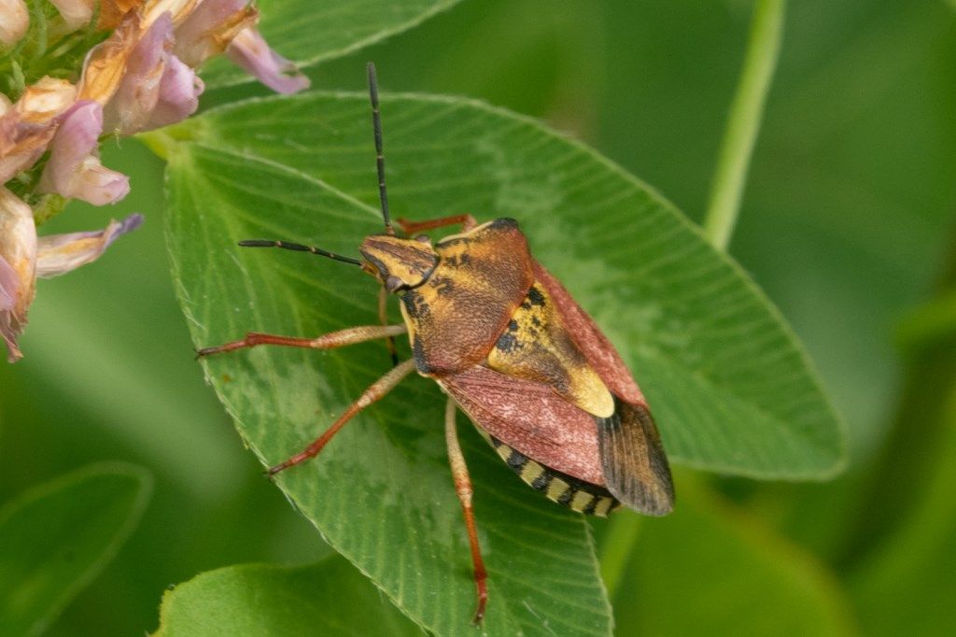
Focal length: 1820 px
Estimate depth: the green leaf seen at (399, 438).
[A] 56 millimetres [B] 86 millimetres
[A]
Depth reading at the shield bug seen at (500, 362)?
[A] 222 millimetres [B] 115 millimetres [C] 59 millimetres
[C]
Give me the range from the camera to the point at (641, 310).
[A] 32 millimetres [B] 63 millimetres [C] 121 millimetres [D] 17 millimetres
[B]
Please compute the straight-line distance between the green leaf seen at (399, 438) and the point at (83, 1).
16 millimetres
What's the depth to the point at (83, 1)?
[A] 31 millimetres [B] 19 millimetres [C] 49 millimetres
[C]
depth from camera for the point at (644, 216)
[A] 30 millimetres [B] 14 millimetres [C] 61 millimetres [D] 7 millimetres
[C]
